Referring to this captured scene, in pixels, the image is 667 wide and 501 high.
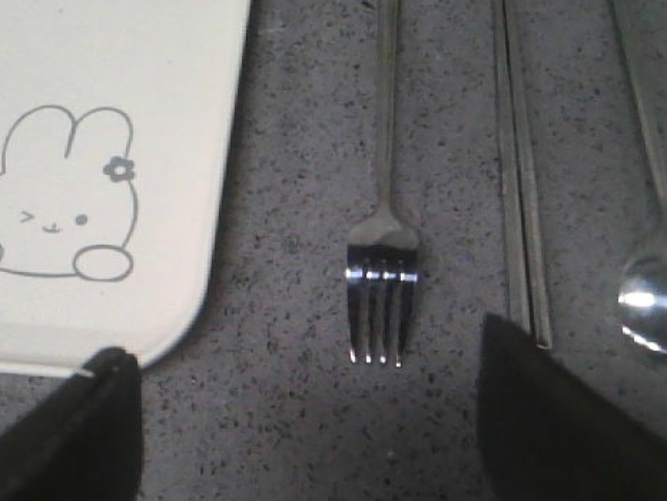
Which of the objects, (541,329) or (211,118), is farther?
(211,118)

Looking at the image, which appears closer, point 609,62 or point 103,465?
point 103,465

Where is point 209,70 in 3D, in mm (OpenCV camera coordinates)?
(-50, -72, 278)

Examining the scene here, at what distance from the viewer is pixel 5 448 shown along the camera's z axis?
8.3 centimetres

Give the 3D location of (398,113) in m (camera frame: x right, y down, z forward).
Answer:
(0.026, -0.054, 0.275)

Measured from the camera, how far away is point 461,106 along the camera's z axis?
0.276m

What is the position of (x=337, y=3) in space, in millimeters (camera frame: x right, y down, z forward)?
(2, -106, 296)

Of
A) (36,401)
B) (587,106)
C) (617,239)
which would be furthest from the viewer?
(587,106)

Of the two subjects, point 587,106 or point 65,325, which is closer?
point 65,325

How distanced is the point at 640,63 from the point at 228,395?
0.673 ft

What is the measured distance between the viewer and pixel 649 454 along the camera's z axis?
8.2cm

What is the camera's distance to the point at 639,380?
0.775 ft

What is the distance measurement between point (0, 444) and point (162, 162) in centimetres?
18.8

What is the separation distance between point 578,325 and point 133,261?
0.153m

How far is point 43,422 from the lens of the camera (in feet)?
0.289

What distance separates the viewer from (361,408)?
0.230m

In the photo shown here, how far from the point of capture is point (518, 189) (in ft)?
0.861

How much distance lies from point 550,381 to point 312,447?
0.139 m

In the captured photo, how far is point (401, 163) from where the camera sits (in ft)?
0.872

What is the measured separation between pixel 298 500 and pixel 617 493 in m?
0.157

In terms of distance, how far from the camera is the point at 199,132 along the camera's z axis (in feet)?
0.875

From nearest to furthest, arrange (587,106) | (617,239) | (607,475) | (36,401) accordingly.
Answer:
(607,475)
(36,401)
(617,239)
(587,106)

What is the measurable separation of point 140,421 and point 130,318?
12.8 centimetres
